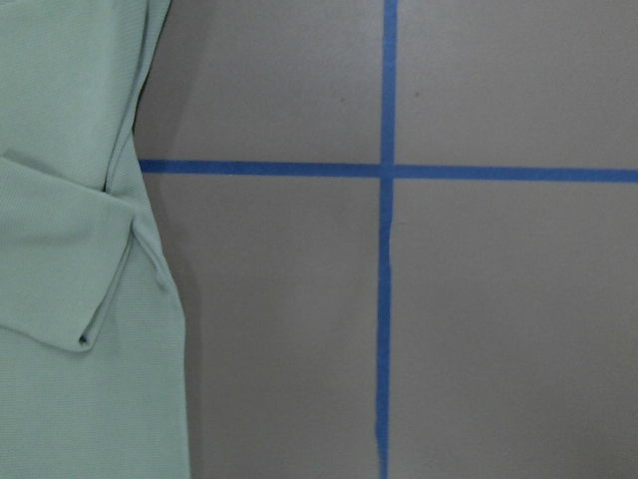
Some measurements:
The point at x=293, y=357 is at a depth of 33.7 cm.
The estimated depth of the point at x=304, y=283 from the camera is 33.7 cm.
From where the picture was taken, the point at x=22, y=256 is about 33.2 cm away.
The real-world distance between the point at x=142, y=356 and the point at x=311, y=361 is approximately 12.3 cm.
